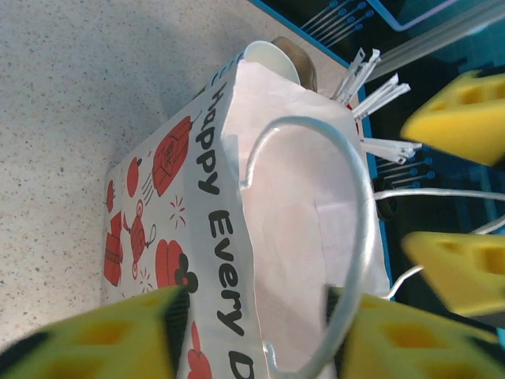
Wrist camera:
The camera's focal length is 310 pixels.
- Find the depth of the white handle located at (x=346, y=309).
- Approximately 7.3 centimeters.
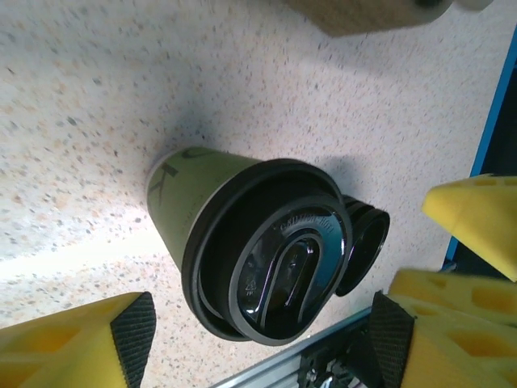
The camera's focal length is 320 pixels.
- Find the depth of the black-lidded yellow-green paper coffee cup located at (x=255, y=232).
- Approximately 11.6 centimeters.
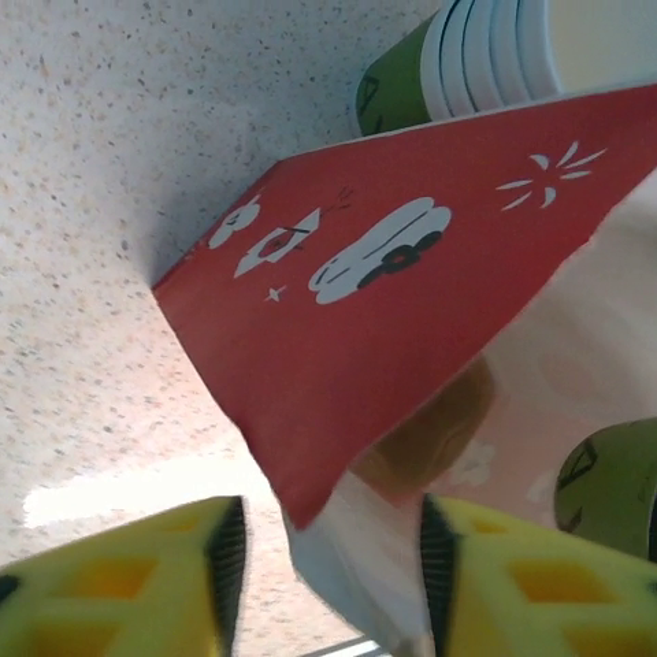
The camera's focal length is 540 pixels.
- Find the depth of the cup located at (x=597, y=44).
- Approximately 18.9 centimeters.
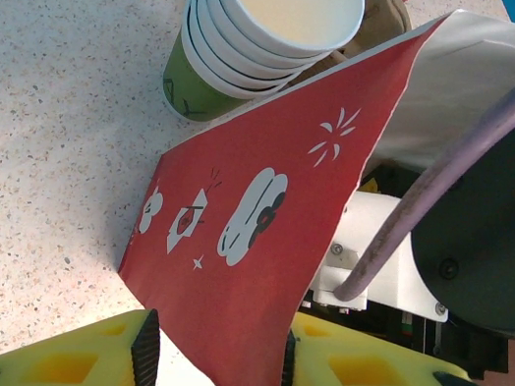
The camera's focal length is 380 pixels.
- Find the depth of the cup located at (x=297, y=3).
- Approximately 20.5 centimeters.
